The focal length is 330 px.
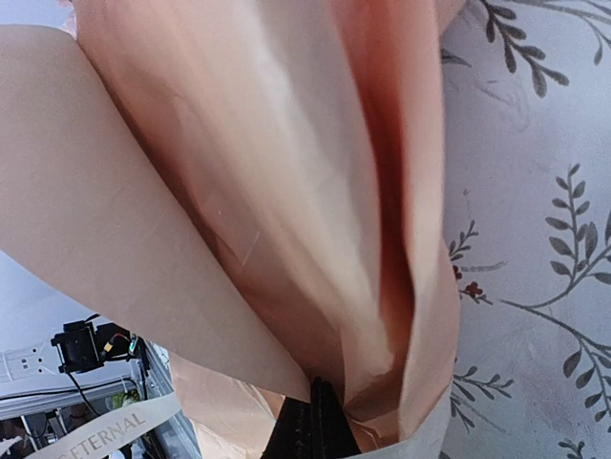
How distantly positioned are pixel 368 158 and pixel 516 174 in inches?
1.35

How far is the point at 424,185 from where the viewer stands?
0.222 feet

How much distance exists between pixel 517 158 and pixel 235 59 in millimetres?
65

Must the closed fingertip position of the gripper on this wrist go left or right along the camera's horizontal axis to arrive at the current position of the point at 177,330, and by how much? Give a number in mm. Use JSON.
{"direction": "left", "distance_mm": 34}

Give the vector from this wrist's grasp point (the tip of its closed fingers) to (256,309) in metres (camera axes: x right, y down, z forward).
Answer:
(-0.017, -0.028, 0.002)

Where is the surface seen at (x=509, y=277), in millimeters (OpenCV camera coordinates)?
(47, 12, 65)

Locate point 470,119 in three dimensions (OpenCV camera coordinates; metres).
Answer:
(0.039, -0.026, 0.068)

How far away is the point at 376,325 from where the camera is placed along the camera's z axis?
0.073 meters

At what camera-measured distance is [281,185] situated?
7.0 cm

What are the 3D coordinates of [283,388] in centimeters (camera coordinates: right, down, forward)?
(-0.7, 4.5, 8.3)

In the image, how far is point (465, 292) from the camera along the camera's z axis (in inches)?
2.94

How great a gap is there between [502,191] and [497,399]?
0.054m

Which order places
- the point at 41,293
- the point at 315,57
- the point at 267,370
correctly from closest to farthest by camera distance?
the point at 315,57 → the point at 267,370 → the point at 41,293

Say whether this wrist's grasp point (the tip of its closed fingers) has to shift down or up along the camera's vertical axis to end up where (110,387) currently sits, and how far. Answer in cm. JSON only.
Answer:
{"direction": "down", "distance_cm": 37.2}

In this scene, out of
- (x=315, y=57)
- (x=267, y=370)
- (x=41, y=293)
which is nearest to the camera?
(x=315, y=57)

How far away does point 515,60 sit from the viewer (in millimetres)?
57

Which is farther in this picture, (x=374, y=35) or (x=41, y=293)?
(x=41, y=293)

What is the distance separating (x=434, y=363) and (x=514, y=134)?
58 mm

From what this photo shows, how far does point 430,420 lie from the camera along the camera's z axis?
0.073 m

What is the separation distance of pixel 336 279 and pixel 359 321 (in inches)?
0.47

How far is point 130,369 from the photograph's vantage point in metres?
0.731

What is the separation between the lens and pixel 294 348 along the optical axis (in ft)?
0.304

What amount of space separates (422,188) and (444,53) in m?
0.037

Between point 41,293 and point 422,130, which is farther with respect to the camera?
point 41,293

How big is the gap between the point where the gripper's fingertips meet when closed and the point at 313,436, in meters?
0.028

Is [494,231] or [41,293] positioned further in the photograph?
[41,293]

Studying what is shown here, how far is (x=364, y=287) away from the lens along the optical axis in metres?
0.071
